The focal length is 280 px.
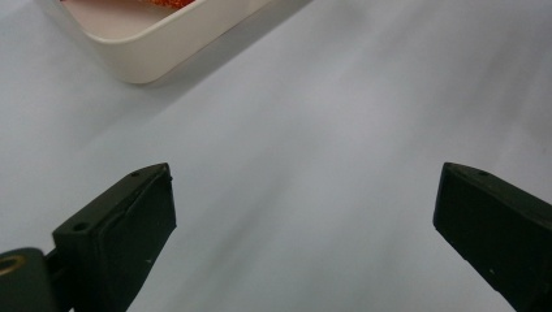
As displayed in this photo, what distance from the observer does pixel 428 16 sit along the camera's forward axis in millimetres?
269

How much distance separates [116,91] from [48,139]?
5.1cm

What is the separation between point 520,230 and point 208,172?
0.507ft

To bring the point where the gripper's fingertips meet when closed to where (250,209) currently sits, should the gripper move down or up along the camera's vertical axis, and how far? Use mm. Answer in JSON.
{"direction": "down", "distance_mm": 26}

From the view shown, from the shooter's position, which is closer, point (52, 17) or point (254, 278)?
point (254, 278)

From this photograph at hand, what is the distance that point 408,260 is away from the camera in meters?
0.18

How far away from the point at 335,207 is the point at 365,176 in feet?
0.10

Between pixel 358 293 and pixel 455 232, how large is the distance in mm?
107

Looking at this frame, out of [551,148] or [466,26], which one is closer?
[551,148]

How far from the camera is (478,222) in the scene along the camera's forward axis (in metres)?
0.07

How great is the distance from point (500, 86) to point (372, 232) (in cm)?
18.6

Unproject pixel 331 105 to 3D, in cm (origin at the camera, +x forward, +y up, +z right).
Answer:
(21.4, 3.8, 4.2)

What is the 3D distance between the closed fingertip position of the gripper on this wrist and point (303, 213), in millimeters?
72

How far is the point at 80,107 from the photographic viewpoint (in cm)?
18.7

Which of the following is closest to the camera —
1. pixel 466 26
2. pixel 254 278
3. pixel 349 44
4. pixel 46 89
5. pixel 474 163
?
pixel 254 278

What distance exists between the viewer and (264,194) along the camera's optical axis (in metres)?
0.18

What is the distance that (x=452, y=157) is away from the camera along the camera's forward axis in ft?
0.69

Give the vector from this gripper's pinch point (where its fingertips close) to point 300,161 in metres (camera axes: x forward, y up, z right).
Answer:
(0.079, 0.004, 0.007)

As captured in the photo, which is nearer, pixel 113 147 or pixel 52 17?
pixel 113 147

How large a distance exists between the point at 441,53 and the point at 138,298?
29.7 centimetres

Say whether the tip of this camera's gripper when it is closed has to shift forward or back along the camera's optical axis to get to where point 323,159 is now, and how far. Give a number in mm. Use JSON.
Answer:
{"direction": "forward", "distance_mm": 82}

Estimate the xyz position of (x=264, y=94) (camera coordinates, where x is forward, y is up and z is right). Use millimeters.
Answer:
(210, 46, -8)

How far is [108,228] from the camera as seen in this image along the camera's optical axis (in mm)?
61

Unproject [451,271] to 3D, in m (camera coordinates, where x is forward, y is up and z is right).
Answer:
(0.178, -0.073, 0.111)

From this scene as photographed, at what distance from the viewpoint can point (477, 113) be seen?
231 millimetres

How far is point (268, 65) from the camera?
8.67 inches

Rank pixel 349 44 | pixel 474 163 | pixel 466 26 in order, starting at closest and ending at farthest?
1. pixel 474 163
2. pixel 349 44
3. pixel 466 26
